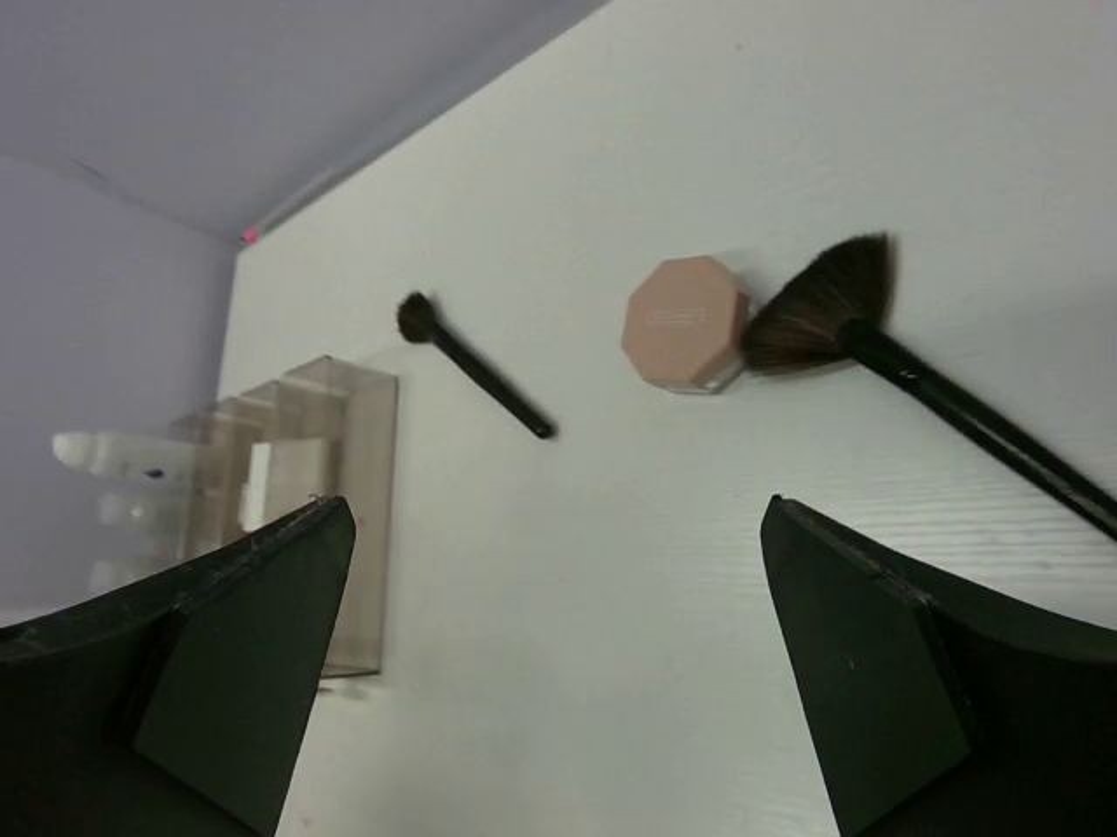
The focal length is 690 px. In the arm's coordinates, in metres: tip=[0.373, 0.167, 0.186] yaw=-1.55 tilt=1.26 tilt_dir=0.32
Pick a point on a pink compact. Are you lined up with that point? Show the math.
Pink compact: pixel (685, 321)
Where the gripper would land if lowered straight down: (863, 562)
Error right in the image: about -0.059 m
Error up in the image: about 0.115 m
Image right, in the arm's axes = (cos(yaw), sin(yaw)) = (cos(-1.55), sin(-1.55)) = (0.021, -1.000)
Image up, in the arm's axes = (-sin(yaw), cos(yaw)) = (1.000, 0.021)
Move = error right * image right + error up * image up = -0.059 * (0.021, -1.000) + 0.115 * (1.000, 0.021) = (0.114, 0.061) m
New position = tip + move = (0.373, 0.167) + (0.114, 0.061) = (0.487, 0.228) m
Length of the move = sqrt(0.114^2 + 0.061^2) = 0.129 m
Lined up (within 0.02 m)? 0.129 >= 0.02, so no
